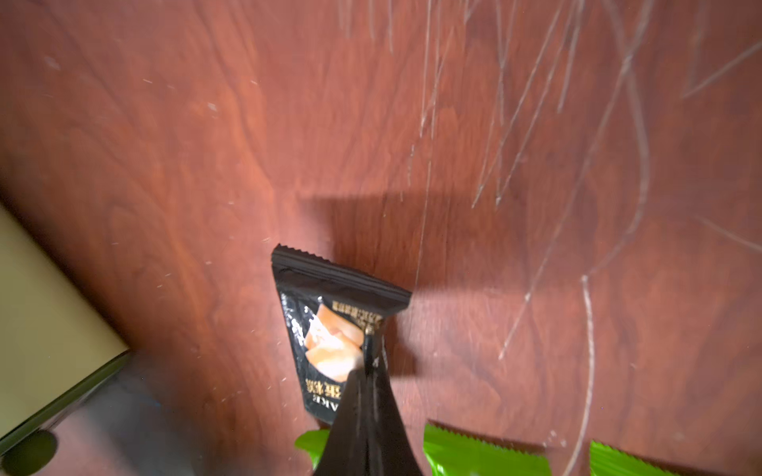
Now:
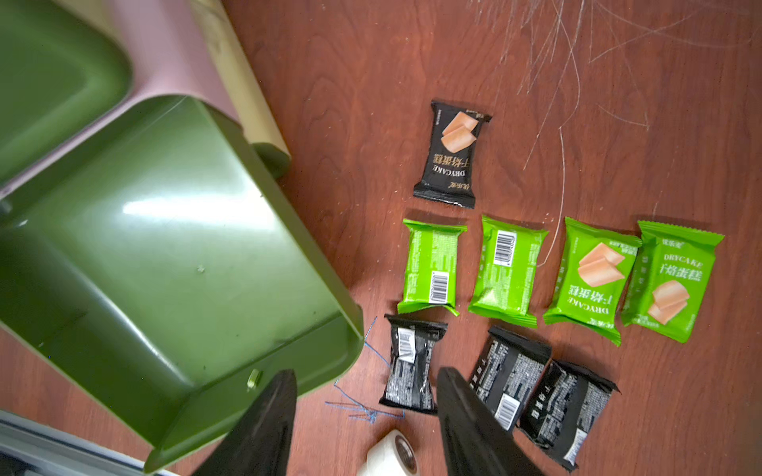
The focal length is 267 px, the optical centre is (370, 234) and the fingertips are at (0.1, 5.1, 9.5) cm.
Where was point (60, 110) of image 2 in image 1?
out of view
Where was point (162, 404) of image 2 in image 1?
out of view
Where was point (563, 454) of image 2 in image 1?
out of view
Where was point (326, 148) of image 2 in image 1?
[168, 316]
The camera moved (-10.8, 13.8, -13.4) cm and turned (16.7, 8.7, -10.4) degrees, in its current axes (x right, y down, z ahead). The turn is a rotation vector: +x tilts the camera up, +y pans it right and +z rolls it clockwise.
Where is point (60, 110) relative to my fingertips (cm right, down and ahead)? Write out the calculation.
Same point in image 1: out of view, so can't triangulate
Estimated depth ≈ 11.0 cm
Right of the camera ≈ -12.8 cm
Down from the camera ≈ -4.8 cm
Offset = (right, down, depth) - fingertips = (-12.8, -4.8, 11.0) - (0.1, 5.1, 9.5) = (-12.9, -9.9, 1.5) cm
Would closing now pinch that exact spot? no
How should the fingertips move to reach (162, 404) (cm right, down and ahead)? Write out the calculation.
Same point in image 1: out of view, so can't triangulate
Estimated depth ≈ 22.5 cm
Right of the camera ≈ -17.5 cm
Down from the camera ≈ 13.4 cm
Offset = (right, down, depth) - fingertips = (-17.5, 13.4, 22.5) - (0.1, 5.1, 9.5) = (-17.6, 8.3, 13.0) cm
Would closing now pinch that exact spot? no
